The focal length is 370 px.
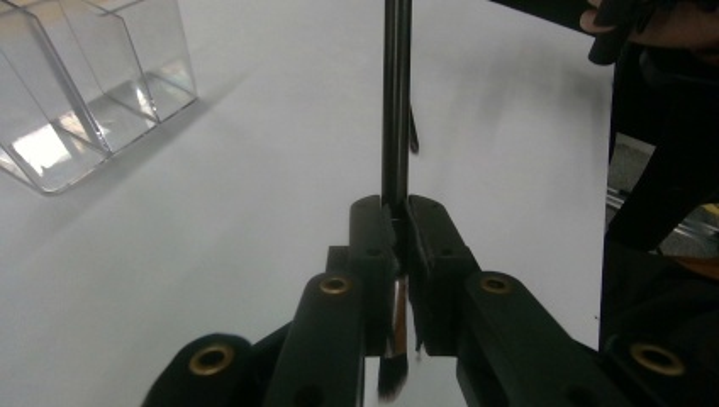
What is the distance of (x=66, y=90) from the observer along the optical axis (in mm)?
199

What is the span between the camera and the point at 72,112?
0.207 meters

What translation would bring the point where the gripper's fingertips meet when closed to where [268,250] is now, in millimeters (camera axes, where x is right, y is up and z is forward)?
(-65, -21, 110)

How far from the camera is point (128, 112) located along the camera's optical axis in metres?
0.241

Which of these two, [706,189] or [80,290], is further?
[706,189]

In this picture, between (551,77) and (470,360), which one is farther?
(551,77)

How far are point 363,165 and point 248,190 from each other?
8.6 centimetres

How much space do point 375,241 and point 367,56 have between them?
0.331 m

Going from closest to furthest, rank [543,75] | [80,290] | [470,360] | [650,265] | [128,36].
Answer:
1. [470,360]
2. [80,290]
3. [128,36]
4. [650,265]
5. [543,75]

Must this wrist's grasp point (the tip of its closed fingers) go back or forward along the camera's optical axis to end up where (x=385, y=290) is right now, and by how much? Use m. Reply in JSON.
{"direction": "back", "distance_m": 0.037}

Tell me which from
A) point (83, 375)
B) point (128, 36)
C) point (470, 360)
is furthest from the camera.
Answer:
point (128, 36)

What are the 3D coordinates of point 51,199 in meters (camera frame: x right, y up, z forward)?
(-0.187, 0.003, 0.221)

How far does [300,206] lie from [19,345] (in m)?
0.157

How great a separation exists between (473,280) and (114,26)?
238 mm

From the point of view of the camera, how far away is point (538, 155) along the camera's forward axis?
1.040 feet

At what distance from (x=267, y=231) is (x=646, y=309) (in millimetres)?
302

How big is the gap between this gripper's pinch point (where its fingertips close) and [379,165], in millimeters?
172

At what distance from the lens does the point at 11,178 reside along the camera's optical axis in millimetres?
225

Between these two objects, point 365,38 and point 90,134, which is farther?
point 365,38

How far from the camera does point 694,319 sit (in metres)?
0.278

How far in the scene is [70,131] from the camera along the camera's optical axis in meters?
0.212

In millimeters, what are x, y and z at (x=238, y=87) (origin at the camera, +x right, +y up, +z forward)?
(-104, 99, 312)

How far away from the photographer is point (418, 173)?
28.3cm

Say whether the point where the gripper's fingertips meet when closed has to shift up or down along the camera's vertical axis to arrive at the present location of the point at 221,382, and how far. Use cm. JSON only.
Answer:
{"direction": "down", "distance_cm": 1.8}

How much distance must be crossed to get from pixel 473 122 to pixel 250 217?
214 mm

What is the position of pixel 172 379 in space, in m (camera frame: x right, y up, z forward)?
(-0.027, -0.025, 0.052)

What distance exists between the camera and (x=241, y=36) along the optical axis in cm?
36.0
